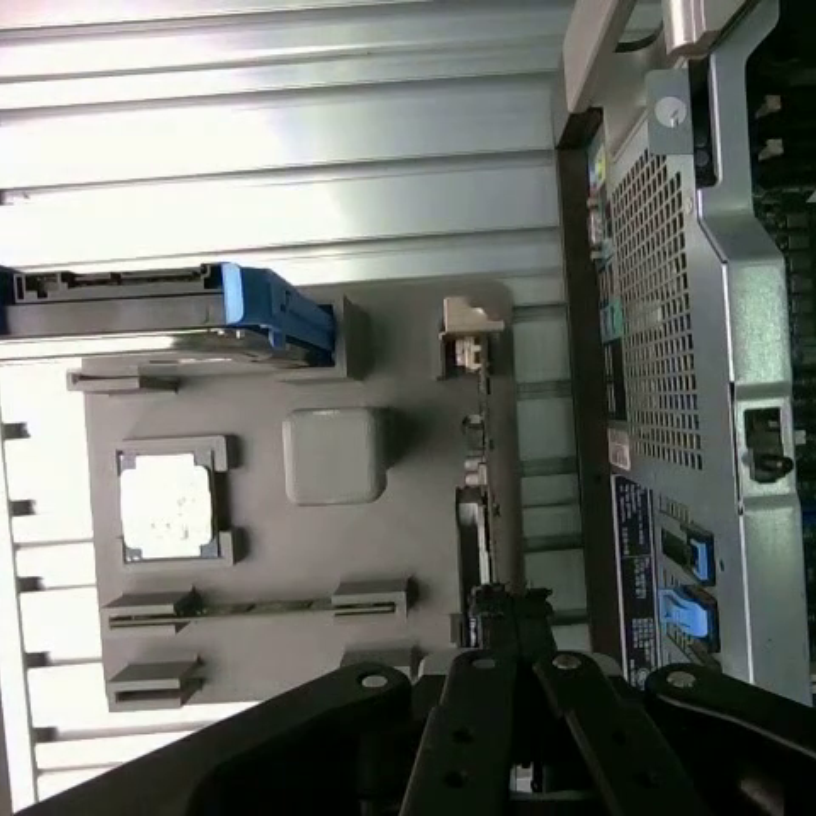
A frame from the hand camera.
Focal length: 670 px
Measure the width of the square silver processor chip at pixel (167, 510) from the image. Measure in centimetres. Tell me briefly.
The square silver processor chip at pixel (167, 510) has a width of 4.5 centimetres.
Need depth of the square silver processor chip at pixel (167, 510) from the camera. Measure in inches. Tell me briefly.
The square silver processor chip at pixel (167, 510) sits 12.8 inches from the camera.
